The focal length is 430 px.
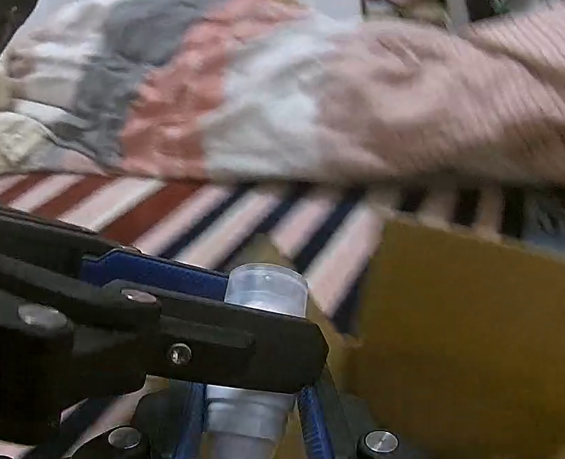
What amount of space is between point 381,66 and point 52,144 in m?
0.55

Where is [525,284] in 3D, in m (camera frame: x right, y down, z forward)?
(0.108, 0.023, 0.166)

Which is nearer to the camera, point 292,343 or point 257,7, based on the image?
point 292,343

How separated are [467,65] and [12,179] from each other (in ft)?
2.37

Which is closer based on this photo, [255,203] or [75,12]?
[255,203]

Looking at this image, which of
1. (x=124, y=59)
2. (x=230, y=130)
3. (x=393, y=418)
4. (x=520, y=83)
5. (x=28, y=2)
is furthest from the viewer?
(x=124, y=59)

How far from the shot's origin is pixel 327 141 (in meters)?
0.50

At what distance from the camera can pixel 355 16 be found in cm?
271.9

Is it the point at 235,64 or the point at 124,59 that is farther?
the point at 124,59

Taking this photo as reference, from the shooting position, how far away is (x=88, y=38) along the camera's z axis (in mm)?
703

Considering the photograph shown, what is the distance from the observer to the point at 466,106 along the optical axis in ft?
1.36

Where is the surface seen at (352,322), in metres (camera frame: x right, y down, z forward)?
(0.061, 0.079, 0.358)

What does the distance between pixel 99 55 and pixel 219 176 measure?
0.38 metres

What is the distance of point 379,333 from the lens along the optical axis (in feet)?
0.67

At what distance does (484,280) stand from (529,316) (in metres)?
0.03

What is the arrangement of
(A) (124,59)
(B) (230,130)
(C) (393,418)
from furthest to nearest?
(A) (124,59), (B) (230,130), (C) (393,418)

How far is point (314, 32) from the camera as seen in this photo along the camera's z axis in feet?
2.01

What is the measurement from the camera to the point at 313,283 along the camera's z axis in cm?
40.4

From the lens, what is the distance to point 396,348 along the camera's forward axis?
0.20 m

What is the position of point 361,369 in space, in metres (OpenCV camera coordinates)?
(0.043, 0.074, 0.216)

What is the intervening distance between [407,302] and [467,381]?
0.171 ft

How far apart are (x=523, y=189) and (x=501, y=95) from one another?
0.565ft

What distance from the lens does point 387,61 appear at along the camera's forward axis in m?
0.49
